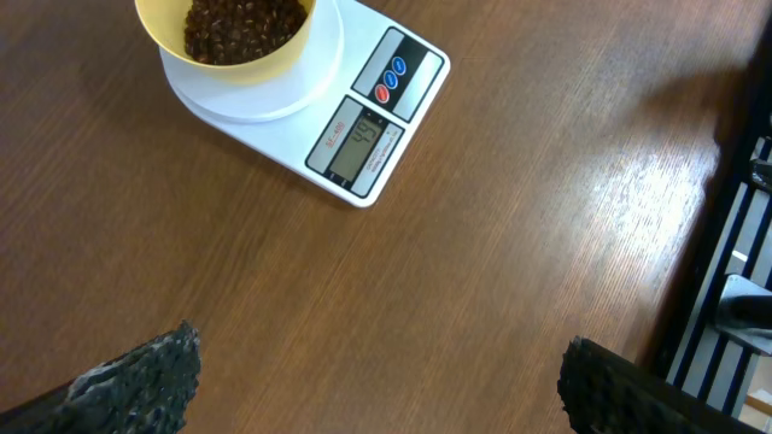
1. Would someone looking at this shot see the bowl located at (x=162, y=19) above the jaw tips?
Yes.
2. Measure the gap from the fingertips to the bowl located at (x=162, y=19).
roughly 285 millimeters
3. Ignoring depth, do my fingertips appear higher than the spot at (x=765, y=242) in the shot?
No.
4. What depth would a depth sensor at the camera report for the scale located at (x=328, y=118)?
Roughly 311 millimeters from the viewpoint.
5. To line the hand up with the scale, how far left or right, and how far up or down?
Slide 46 millimeters left and 6 millimeters up.
